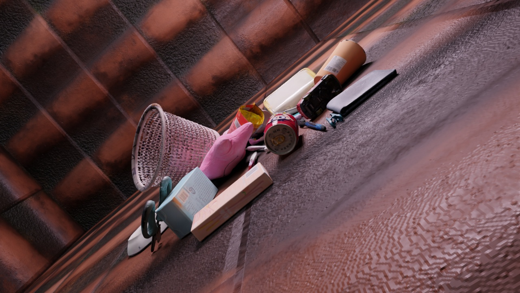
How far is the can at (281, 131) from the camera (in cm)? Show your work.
Opposite edges: (281, 112), (281, 155)
Real size ~ 8.3 cm
Size in the image = 155 - 112 = 43 px
Focal length ~ 370 px
Depth = focal length * real size / size in the image = 370 * 8.3 / 43 = 71.4 cm
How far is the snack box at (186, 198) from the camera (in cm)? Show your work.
Opposite edges: (208, 178), (168, 226)
Real size ~ 13.2 cm
Size in the image = sqrt((208 - 168)**2 + (226 - 178)**2) = 62 px
Depth = focal length * real size / size in the image = 370 * 13.2 / 62 = 78.8 cm
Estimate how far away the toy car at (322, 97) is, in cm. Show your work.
Opposite edges: (301, 115), (337, 79)
Real size ~ 11.0 cm
Size in the image = sqrt((337 - 301)**2 + (115 - 79)**2) = 51 px
Depth = focal length * real size / size in the image = 370 * 11.0 / 51 = 79.8 cm
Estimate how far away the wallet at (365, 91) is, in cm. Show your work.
Opposite edges: (333, 112), (388, 69)
Real size ~ 12.7 cm
Size in the image = sqrt((388 - 333)**2 + (112 - 69)**2) = 70 px
Depth = focal length * real size / size in the image = 370 * 12.7 / 70 = 67.1 cm
